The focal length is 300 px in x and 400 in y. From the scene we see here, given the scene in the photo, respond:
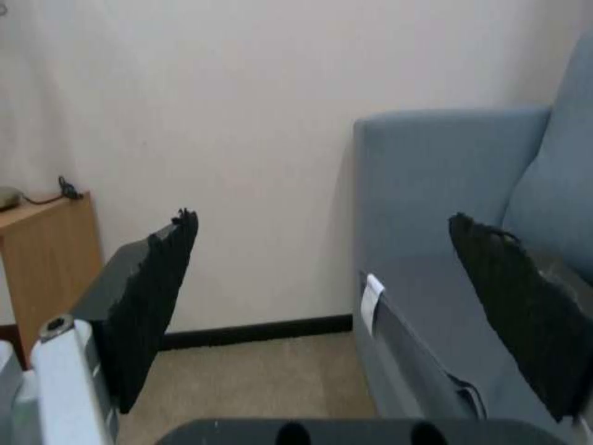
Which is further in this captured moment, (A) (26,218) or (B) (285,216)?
(B) (285,216)

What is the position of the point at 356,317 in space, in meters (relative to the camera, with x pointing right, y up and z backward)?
(0.193, -0.232, -0.970)

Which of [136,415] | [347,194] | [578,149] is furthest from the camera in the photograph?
[347,194]

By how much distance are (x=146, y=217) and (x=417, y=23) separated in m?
0.972

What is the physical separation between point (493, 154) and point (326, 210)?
490 millimetres

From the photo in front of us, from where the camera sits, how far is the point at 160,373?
94.9cm

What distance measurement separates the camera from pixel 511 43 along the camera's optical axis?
0.964 metres

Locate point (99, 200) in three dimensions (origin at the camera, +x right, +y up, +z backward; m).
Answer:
(-0.622, 0.050, -0.947)

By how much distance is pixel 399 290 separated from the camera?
0.628m

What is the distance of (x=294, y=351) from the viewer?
1.011 meters

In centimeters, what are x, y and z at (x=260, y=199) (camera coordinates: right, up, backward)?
(-11.5, 5.5, -98.7)

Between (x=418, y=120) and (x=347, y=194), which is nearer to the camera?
(x=418, y=120)

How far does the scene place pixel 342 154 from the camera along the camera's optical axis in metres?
0.983

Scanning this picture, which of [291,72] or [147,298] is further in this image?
[291,72]

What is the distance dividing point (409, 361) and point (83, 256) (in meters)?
0.895

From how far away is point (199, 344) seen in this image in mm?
1042

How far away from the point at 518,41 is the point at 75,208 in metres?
1.407

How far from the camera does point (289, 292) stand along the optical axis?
1043 millimetres

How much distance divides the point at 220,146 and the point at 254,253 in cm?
28.4

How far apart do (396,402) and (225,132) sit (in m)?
0.730

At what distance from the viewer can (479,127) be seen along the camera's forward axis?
2.655 ft

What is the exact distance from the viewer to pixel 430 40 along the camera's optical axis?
94.4 cm

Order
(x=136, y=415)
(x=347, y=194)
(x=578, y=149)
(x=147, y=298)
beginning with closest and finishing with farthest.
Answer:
(x=147, y=298), (x=578, y=149), (x=136, y=415), (x=347, y=194)
